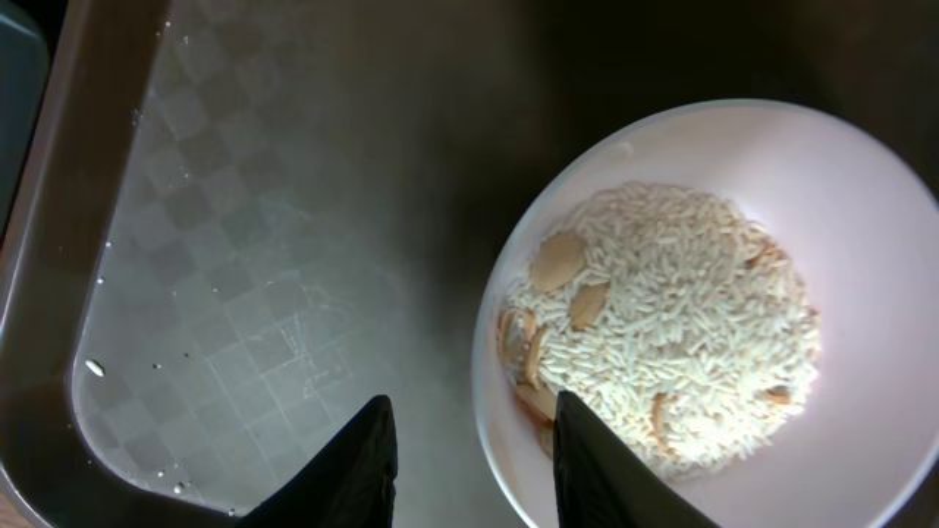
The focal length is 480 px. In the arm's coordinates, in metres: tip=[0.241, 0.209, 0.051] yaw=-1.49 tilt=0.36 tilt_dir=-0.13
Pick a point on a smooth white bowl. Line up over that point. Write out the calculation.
Smooth white bowl: pixel (810, 176)
Going straight down, the gripper lands at: (451, 357)
Offset right in the picture ~ 0.094 m
Offset up in the picture ~ 0.055 m
Picture right, in the arm's axes = (cos(yaw), sin(yaw)) = (cos(-1.49), sin(-1.49)) = (0.081, -0.997)
Picture up, in the arm's axes = (-sin(yaw), cos(yaw)) = (0.997, 0.081)
Move = offset right * picture right + offset up * picture up = 0.094 * (0.081, -0.997) + 0.055 * (0.997, 0.081) = (0.062, -0.089) m
Target = tip + move = (0.241, 0.209) + (0.062, -0.089) = (0.303, 0.120) m
Length of the move = sqrt(0.062**2 + (-0.089)**2) = 0.108 m
Lined up before the move (within 0.02 m)? 0.108 >= 0.02, so no
